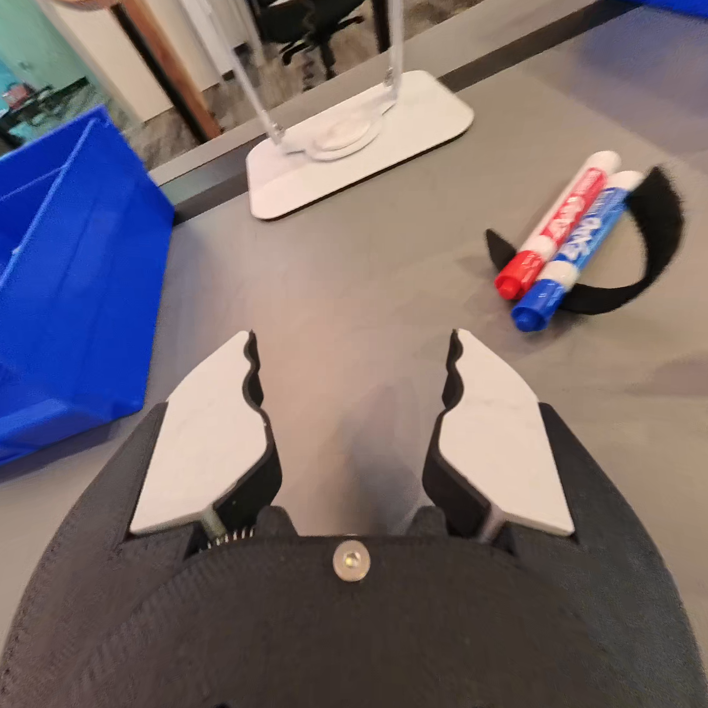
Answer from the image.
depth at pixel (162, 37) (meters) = 1.78
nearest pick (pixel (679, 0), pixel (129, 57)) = pixel (679, 0)
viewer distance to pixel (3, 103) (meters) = 3.90
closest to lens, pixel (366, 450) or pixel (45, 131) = pixel (366, 450)
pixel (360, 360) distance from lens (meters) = 0.19
